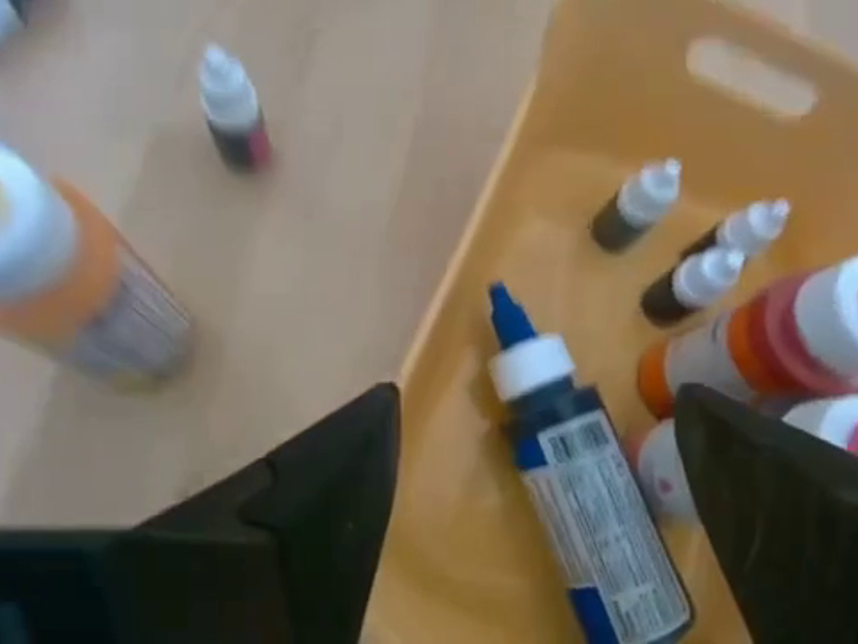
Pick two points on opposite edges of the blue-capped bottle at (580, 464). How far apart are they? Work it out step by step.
Real size ≈ 2.9 cm
Opposite edges: (528, 486), (619, 448)
Size in pixels = √((619 − 528)² + (486 − 448)²) = 99 px
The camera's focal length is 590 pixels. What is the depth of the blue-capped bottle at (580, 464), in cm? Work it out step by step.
Depth = focal length × real size ÷ size in pixels = 590 × 2.9 ÷ 99 = 17.3 cm
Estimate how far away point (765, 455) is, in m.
0.078
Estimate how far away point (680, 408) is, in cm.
10.2
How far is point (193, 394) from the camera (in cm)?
19.0
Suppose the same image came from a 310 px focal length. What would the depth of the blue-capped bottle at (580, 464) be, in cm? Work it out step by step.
Depth = focal length × real size ÷ size in pixels = 310 × 2.9 ÷ 99 = 9.1 cm
